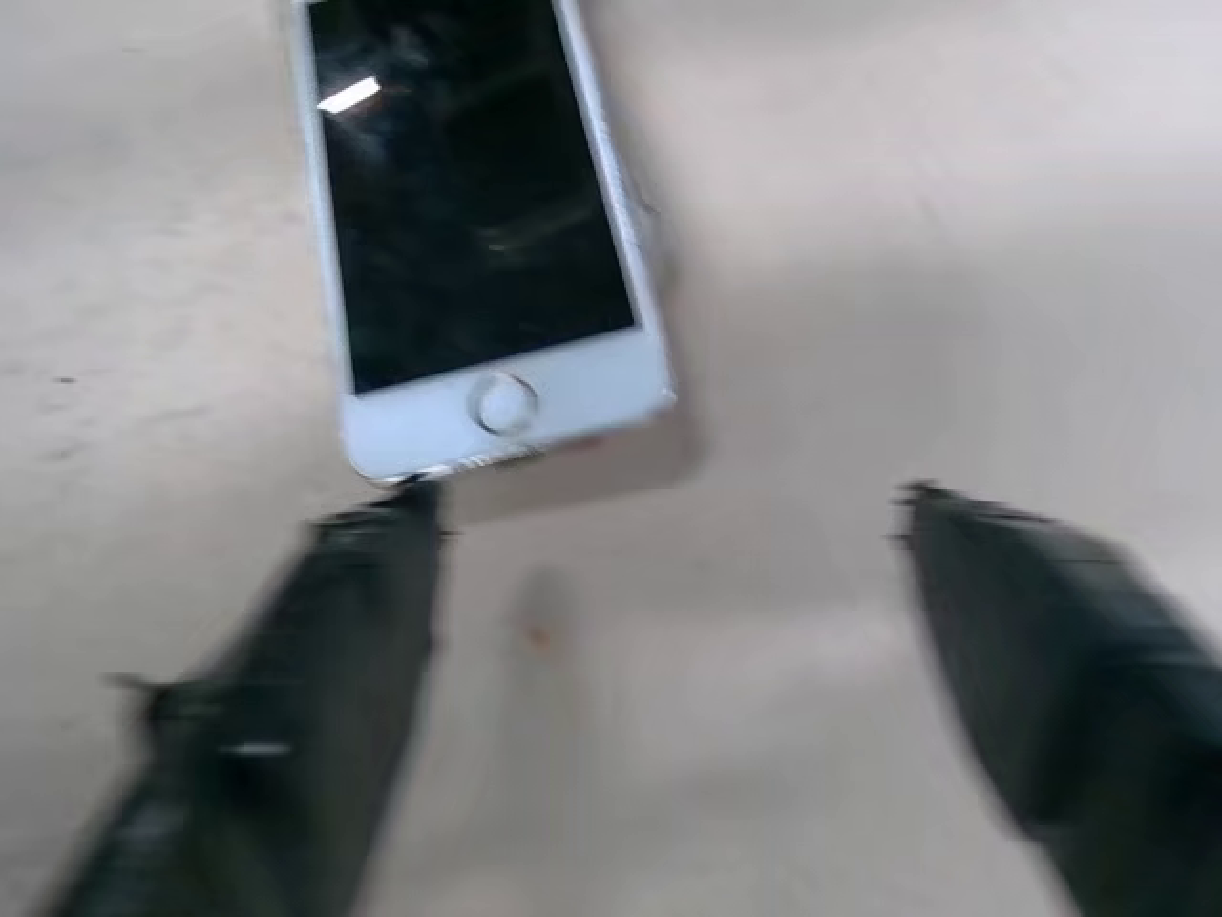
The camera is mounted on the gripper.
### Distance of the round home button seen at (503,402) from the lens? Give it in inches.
4.9 in

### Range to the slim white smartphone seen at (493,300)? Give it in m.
0.129 m

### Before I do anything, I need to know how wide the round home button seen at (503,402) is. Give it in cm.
1.1 cm

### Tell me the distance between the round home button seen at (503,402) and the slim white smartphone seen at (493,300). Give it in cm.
1.8 cm

